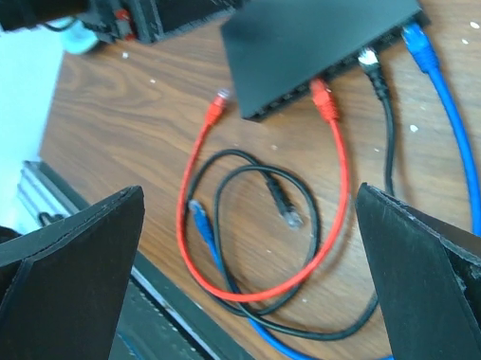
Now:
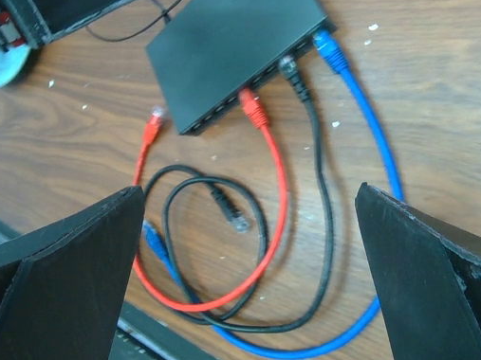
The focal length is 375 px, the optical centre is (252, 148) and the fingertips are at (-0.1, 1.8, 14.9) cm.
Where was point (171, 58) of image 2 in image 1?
[245, 40]
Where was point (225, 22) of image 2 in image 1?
[306, 7]
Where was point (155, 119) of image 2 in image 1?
[219, 101]
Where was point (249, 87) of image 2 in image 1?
[323, 78]
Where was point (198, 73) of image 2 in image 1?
[271, 59]
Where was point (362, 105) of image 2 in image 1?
[449, 111]
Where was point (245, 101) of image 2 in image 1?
[316, 92]
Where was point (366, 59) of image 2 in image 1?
[461, 59]
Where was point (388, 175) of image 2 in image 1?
[469, 193]
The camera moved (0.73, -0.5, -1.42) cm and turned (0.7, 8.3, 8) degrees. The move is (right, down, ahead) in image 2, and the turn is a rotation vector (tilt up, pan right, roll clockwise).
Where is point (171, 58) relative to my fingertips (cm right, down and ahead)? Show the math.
Same point in image 1: (245, 40)
Lens distortion: small
Without the rotation = (245, 40) rotated by (-0.7, -8.3, -8) degrees = (175, 49)
Parallax in y = 49 - 58 = -9 px, too small to triangulate
Estimated depth ≈ 33.8 cm
Right of the camera = (x - centre x) * depth / focal length = (171 - 252) * 33.8 / 375 = -7.3 cm
Down from the camera = (y - centre y) * depth / focal length = (58 - 148) * 33.8 / 375 = -8.1 cm
Offset = (right, down, depth) - fingertips = (-7.3, -8.1, 33.8) - (-0.1, 1.8, 14.9) = (-7.2, -9.9, 18.9) cm
Between the fingers? no
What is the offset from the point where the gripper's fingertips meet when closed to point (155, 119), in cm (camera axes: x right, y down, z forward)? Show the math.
Same point in image 1: (219, 101)
Lens distortion: small
Without the rotation = (219, 101) rotated by (-0.7, -8.3, -8) degrees = (157, 114)
Parallax in y = 114 - 119 = -5 px, too small to triangulate
Estimated depth ≈ 36.2 cm
Right of the camera = (x - centre x) * depth / focal length = (155 - 252) * 36.2 / 375 = -9.4 cm
Down from the camera = (y - centre y) * depth / focal length = (119 - 148) * 36.2 / 375 = -2.8 cm
Offset = (right, down, depth) - fingertips = (-9.4, -2.8, 36.2) - (-0.1, 1.8, 14.9) = (-9.3, -4.6, 21.3) cm
Between the fingers? no
